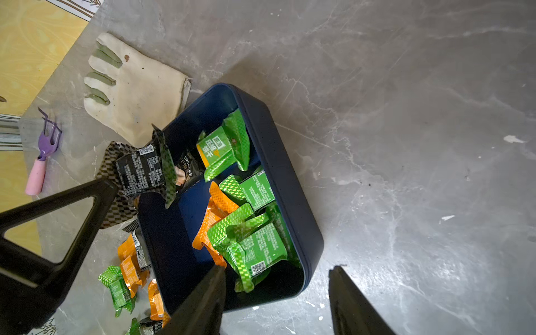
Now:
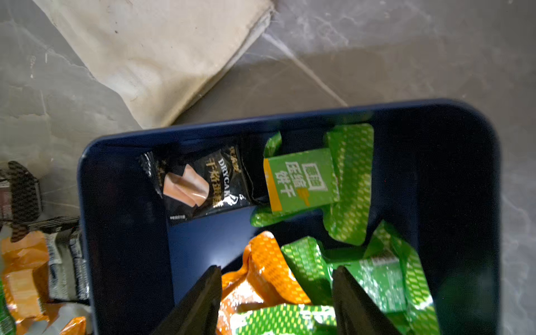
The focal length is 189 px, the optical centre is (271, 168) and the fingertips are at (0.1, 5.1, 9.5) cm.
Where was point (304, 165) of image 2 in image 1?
[213, 139]
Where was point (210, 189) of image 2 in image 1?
[185, 173]
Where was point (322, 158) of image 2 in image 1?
[219, 132]
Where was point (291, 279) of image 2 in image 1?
[229, 201]
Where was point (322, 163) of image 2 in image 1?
[220, 134]
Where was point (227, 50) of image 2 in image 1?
[177, 106]
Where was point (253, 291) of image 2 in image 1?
[215, 216]
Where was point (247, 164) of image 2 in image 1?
[192, 153]
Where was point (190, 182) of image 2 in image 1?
[177, 174]
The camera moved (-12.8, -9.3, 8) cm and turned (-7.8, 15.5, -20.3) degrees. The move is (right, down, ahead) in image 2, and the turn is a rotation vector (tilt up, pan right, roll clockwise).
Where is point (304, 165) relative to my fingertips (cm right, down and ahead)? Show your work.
In image 1: (213, 139)
Lens distortion: small
Without the rotation = (213, 139) rotated by (7.8, -15.5, 20.3) degrees = (170, 75)
Disparity in x = 170 - 304 = -134 px
Pixels from centre = 170 - 271 = -101 px
Depth = (focal length · move right - pixels from centre · move ahead) / disparity = (189 · (-12.8) - (-101) · 8) / (-134) = (-2419.2 - (-808)) / (-134) = -1611.2 / (-134) = 12.0 cm
Right of the camera = (x - centre x) · depth / focal length = (304 - 271) · 12.0 / 189 = 2.1 cm
Down from the camera = (y - centre y) · depth / focal length = (165 - 168) · 12.0 / 189 = -0.2 cm
From the fingertips = (right, down, depth) - fingertips = (2.1, -0.2, 12.0) - (0.1, 5.1, 9.5) = (2.0, -5.3, 2.5) cm
Between the fingers? no
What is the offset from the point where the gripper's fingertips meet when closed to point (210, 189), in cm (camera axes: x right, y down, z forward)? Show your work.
In image 1: (185, 173)
Lens distortion: small
Without the rotation = (185, 173) rotated by (7.8, -15.5, 20.3) degrees = (121, 99)
Disparity in y = 99 - 189 = -90 px
Pixels from centre = 99 - 168 = -69 px
Depth = (focal length · move down - pixels from centre · move ahead) / disparity = (189 · (-9.3) - (-69) · 8) / (-90) = (-1757.7 - (-552)) / (-90) = -1205.7 / (-90) = 13.4 cm
Right of the camera = (x - centre x) · depth / focal length = (210 - 271) · 13.4 / 189 = -4.3 cm
Down from the camera = (y - centre y) · depth / focal length = (189 - 168) · 13.4 / 189 = 1.5 cm
From the fingertips = (right, down, depth) - fingertips = (-4.3, 1.5, 13.4) - (0.1, 5.1, 9.5) = (-4.4, -3.6, 3.9) cm
Between the fingers? no
